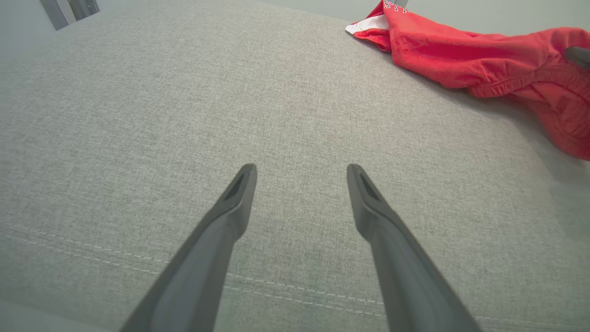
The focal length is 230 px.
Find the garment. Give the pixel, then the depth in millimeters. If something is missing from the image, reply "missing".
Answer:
(461, 56), 249 mm
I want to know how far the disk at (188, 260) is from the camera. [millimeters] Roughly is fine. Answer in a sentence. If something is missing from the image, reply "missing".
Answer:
missing
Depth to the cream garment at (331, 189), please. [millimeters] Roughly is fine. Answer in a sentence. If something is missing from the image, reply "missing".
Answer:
missing
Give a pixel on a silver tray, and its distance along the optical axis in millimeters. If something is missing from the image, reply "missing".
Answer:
missing
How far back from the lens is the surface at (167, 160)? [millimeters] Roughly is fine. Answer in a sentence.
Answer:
The surface at (167, 160) has a depth from the camera of 166 mm.
